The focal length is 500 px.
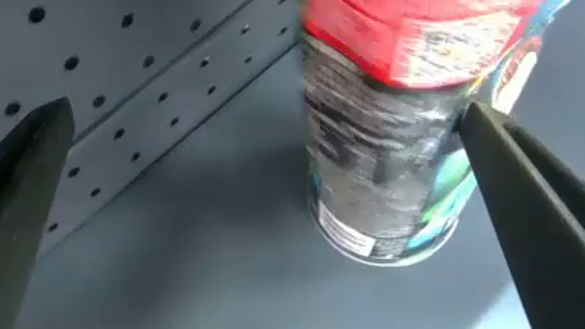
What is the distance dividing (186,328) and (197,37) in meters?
0.124

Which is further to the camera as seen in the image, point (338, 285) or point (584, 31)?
point (584, 31)

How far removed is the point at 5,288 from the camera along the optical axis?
0.276 ft

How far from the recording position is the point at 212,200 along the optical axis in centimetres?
23.8

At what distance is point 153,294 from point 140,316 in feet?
0.034

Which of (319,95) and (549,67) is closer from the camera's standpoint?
(319,95)

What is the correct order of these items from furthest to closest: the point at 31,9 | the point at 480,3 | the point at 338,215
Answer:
the point at 338,215 → the point at 31,9 → the point at 480,3

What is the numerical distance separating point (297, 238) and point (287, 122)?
0.061 metres

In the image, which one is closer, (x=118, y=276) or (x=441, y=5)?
(x=441, y=5)

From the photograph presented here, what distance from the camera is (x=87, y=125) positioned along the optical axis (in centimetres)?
18.9

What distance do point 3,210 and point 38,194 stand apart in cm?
1.7

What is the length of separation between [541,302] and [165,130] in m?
0.177

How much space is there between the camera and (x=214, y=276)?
222 millimetres

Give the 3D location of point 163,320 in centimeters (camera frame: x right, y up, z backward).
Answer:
(-5.6, -6.7, -21.2)

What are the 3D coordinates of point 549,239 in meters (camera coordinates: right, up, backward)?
(0.046, -0.014, -0.098)

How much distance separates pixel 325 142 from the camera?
0.513 ft

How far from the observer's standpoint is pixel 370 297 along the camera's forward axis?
223 mm

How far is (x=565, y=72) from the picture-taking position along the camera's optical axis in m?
0.283

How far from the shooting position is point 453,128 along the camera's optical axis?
133 millimetres

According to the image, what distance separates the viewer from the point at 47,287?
0.215m

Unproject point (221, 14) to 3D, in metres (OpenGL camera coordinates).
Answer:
(-0.030, 0.063, -0.205)

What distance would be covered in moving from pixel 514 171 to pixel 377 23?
4.2cm

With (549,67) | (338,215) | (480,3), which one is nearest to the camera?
(480,3)
